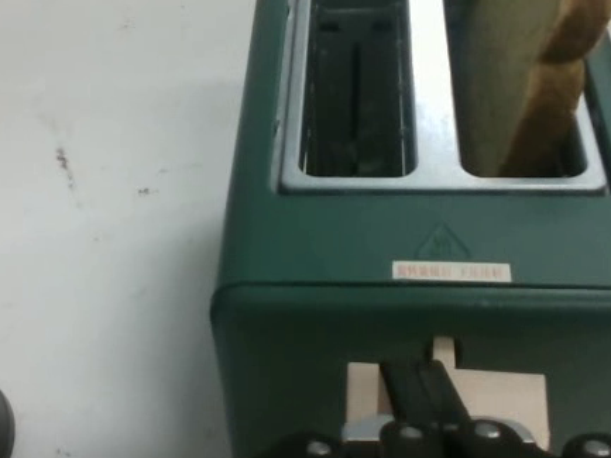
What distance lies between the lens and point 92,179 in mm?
485

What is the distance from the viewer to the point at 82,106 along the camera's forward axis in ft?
1.75

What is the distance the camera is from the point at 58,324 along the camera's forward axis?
411mm

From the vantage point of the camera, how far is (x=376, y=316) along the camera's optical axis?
22.1 cm

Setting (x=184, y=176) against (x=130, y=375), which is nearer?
(x=130, y=375)

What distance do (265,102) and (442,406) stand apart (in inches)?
5.96

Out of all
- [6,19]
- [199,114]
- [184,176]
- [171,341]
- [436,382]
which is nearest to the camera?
[436,382]

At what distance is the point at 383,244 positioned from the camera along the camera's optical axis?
0.760ft

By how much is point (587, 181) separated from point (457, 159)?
36 millimetres

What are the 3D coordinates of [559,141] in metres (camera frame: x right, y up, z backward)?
(0.078, 0.027, -0.267)

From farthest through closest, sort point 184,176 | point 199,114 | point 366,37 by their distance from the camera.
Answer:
point 199,114 > point 184,176 > point 366,37

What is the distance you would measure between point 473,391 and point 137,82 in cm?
39.2

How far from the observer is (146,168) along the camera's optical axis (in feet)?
1.61

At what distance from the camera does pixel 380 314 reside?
221 millimetres

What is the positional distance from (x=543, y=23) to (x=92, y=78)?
1.196 ft

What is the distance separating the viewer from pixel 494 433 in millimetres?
139

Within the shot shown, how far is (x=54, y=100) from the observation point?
0.54 meters

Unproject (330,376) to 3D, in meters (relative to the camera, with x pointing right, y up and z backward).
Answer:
(0.007, -0.042, -0.239)

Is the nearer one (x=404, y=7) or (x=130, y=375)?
(x=404, y=7)

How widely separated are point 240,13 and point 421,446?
1.675 feet

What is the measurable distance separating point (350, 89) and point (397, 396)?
0.799 feet

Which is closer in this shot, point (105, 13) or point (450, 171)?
point (450, 171)

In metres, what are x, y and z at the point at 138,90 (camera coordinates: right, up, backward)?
(-0.106, 0.088, -0.543)
